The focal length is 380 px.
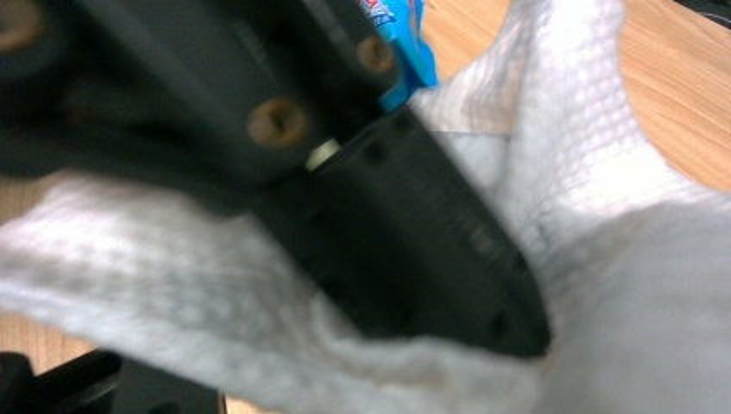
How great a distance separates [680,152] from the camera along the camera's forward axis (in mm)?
221

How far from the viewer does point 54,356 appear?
142 mm

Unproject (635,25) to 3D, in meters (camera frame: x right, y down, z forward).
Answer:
(0.218, -0.147, 0.300)

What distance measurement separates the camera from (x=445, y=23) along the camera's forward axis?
28.7cm

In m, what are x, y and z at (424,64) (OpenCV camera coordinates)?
(0.031, -0.072, 0.190)

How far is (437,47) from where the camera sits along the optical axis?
0.268m

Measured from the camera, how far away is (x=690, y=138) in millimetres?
229

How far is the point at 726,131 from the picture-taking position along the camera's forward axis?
0.766ft

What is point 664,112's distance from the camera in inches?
9.47

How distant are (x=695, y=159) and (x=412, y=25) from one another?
18.5 centimetres

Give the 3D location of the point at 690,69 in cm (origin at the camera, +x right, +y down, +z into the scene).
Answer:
(23.5, -9.9, 26.9)

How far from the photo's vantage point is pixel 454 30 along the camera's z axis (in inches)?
11.14

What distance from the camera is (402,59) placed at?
0.576 feet
